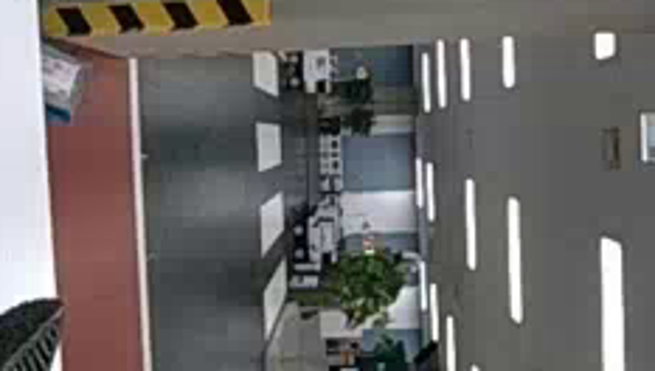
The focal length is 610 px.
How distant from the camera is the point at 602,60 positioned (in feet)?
12.994

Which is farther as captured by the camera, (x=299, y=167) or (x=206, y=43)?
(x=299, y=167)

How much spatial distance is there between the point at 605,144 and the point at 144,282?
2904 mm

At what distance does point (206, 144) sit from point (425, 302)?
18.057 feet

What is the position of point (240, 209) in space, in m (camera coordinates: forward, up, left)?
(5.593, -0.213, 0.803)

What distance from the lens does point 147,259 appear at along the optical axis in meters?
3.181

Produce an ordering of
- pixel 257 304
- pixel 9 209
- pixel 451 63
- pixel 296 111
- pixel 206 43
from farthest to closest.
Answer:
1. pixel 296 111
2. pixel 451 63
3. pixel 257 304
4. pixel 206 43
5. pixel 9 209

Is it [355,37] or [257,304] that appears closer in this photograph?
[355,37]

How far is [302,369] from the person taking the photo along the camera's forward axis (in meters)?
7.681

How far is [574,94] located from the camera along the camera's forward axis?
4.492 m

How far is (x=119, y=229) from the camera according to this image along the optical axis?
284.1cm

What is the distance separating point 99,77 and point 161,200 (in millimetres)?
979

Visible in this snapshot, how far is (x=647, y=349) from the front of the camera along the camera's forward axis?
358.6 cm

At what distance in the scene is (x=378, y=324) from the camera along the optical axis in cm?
902.3

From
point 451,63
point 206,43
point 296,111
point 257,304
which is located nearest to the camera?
point 206,43

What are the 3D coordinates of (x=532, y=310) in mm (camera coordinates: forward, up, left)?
(5908, -1176, -1936)

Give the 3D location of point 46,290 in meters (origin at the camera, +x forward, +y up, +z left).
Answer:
(0.521, -0.090, 0.242)

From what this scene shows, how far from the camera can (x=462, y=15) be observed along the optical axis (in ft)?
7.040

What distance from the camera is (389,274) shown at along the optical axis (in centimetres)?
877.7

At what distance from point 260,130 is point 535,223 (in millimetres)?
3024

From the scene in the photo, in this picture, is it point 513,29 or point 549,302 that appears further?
point 549,302

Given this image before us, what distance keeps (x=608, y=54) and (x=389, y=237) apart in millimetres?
5756

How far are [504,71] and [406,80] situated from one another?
280.1 centimetres
